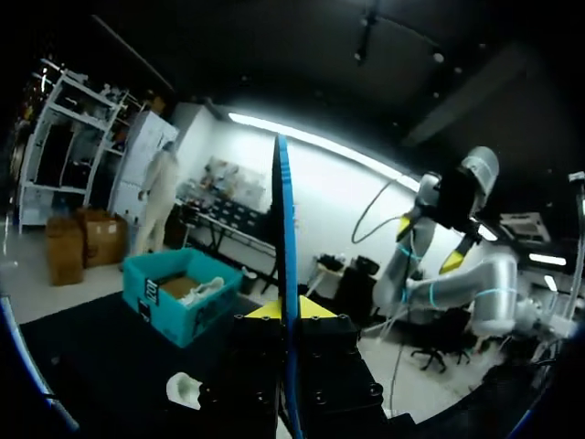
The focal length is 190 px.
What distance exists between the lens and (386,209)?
3.047 meters

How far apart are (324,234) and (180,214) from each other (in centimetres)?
235.5

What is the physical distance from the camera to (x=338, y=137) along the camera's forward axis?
9.280 ft

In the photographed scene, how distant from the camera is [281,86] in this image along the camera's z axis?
269.5 cm

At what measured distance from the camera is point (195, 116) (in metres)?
2.817

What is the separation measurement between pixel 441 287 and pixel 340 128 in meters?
3.018

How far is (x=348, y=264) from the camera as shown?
3.062 m

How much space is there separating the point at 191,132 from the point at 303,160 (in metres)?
2.160

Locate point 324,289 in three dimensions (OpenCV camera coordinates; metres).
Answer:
(0.539, 1.099, 3.119)

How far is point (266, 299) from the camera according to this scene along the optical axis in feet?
8.682

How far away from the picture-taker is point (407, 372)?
151.3 centimetres

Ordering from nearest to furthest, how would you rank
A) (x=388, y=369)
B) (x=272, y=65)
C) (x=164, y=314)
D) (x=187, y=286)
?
(x=164, y=314) → (x=187, y=286) → (x=388, y=369) → (x=272, y=65)

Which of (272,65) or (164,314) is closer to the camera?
(164,314)

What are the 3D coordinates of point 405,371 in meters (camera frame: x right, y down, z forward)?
(1.367, 1.792, 1.532)

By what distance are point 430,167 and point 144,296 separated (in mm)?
3829

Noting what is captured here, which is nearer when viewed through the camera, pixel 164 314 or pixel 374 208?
pixel 164 314

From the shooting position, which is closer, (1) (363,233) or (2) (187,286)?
(2) (187,286)

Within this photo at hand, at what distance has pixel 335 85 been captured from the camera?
2.270 meters

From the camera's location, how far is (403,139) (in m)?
2.438

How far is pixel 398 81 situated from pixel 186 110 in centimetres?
363.0

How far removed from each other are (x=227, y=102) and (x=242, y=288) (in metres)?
3.242

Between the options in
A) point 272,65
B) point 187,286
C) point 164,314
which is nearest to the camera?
point 164,314

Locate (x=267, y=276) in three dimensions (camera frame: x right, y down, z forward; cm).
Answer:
(-44.1, 89.1, 320.8)
